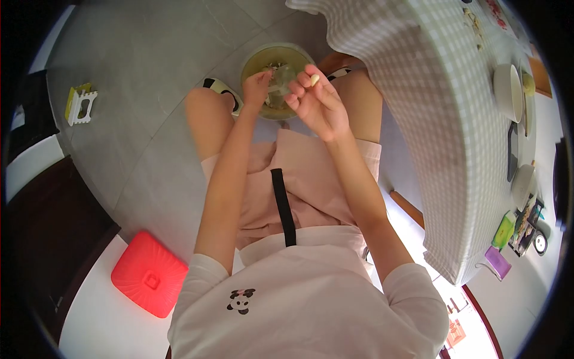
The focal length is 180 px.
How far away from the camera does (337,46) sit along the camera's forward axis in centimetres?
27.8

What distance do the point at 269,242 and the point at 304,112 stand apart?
0.849 feet

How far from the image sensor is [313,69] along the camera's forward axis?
199 mm

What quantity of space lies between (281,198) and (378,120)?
0.288 metres

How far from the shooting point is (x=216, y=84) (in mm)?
680

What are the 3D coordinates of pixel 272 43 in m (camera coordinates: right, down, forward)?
(-0.045, -0.451, 0.467)

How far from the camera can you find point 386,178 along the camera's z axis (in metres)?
1.026

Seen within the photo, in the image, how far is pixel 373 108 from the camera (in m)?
0.360

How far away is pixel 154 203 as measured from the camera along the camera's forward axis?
91.3cm

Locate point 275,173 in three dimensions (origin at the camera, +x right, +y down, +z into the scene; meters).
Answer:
(-0.024, -0.023, 0.400)

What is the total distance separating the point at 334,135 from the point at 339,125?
0.021 meters

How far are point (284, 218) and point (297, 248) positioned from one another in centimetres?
7.1

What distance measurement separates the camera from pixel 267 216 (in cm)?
39.7

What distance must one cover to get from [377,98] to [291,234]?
356mm

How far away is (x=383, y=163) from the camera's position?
103.1cm

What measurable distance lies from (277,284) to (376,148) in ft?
1.103

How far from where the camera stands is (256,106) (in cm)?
36.4

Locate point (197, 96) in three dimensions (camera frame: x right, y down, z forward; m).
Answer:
(-0.188, -0.184, 0.322)
